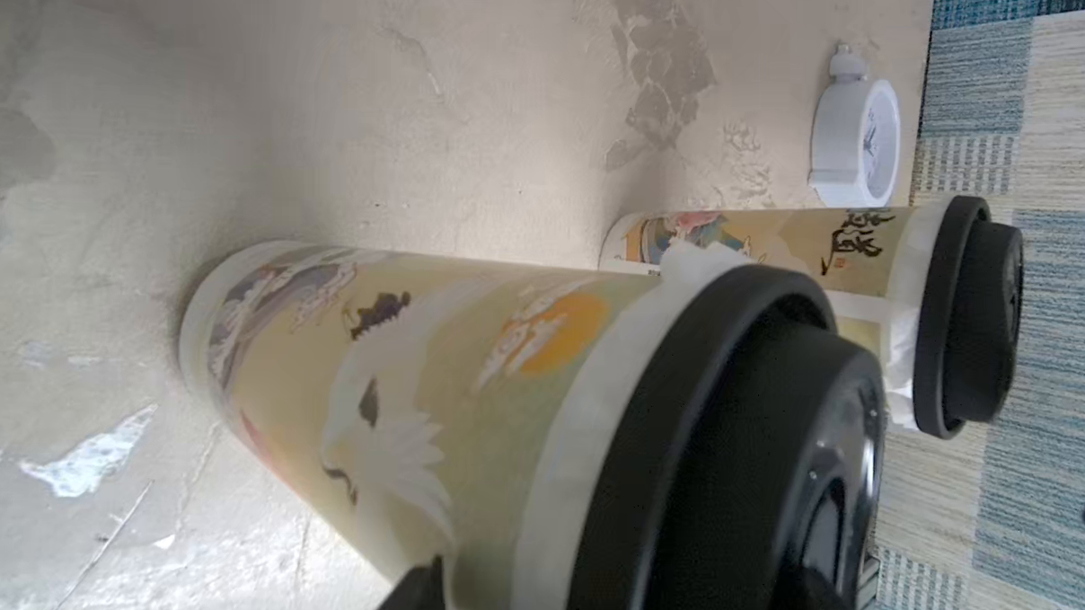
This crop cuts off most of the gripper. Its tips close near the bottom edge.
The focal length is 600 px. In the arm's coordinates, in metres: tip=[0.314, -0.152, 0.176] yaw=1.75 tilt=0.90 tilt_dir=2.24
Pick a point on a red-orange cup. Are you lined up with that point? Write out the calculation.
Red-orange cup: pixel (436, 389)
Spot straight below the gripper: (618, 601)
Error right in the image: about -0.014 m
Error up in the image: about 0.030 m
Image right, in the arm's axes = (cos(yaw), sin(yaw)) = (cos(1.75), sin(1.75)) = (-0.178, 0.984)
Image up, in the arm's axes = (-sin(yaw), cos(yaw)) = (-0.984, -0.178)
Move = error right * image right + error up * image up = -0.014 * (-0.178, 0.984) + 0.030 * (-0.984, -0.178) = (-0.027, -0.019) m
New position = tip + move = (0.314, -0.152) + (-0.027, -0.019) = (0.287, -0.171) m
Length of the move = sqrt((-0.027)^2 + (-0.019)^2) = 0.033 m
Lined up (within 0.02 m)? 0.033 >= 0.02, so no
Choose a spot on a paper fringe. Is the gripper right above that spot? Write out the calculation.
Paper fringe: pixel (902, 342)
Spot straight below the gripper: (618, 601)
Error right in the image: about 0.158 m
Error up in the image: about 0.012 m
Image right, in the arm's axes = (cos(yaw), sin(yaw)) = (cos(1.75), sin(1.75)) = (-0.178, 0.984)
Image up, in the arm's axes = (-sin(yaw), cos(yaw)) = (-0.984, -0.178)
Move = error right * image right + error up * image up = 0.158 * (-0.178, 0.984) + 0.012 * (-0.984, -0.178) = (-0.040, 0.153) m
New position = tip + move = (0.314, -0.152) + (-0.040, 0.153) = (0.274, 0.001) m
Length of the move = sqrt((-0.040)^2 + 0.153^2) = 0.158 m
Lined up (within 0.02 m)? 0.158 >= 0.02, so no
